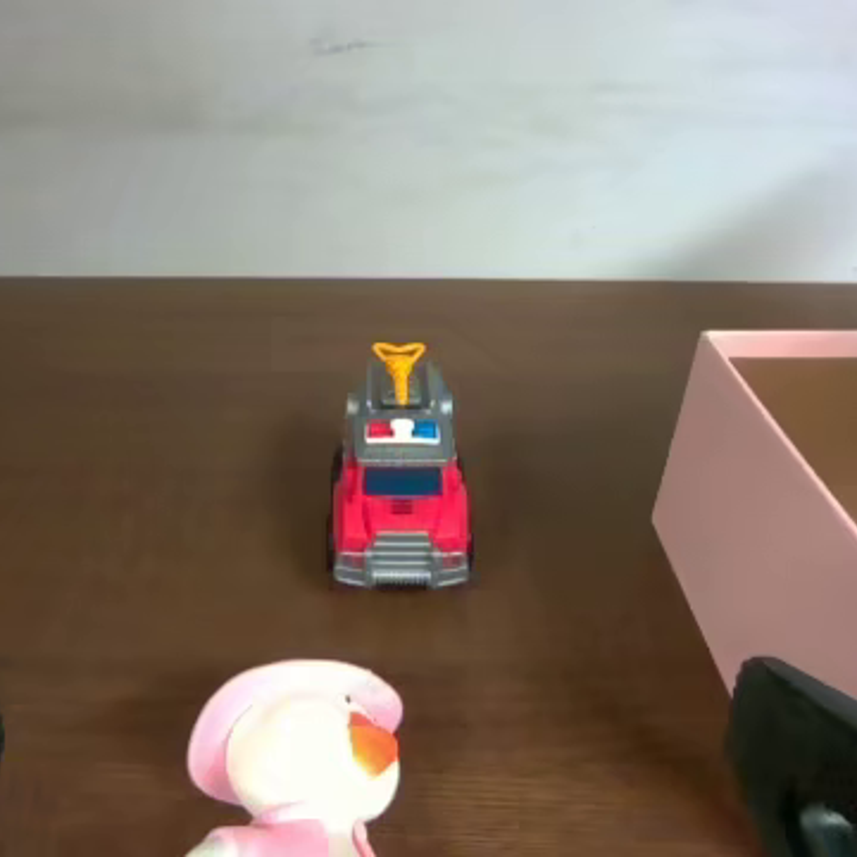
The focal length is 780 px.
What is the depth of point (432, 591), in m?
0.342
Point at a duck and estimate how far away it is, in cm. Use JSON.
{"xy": [291, 739], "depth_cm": 23.0}
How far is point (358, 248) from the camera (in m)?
0.618
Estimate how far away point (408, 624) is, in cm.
32.7
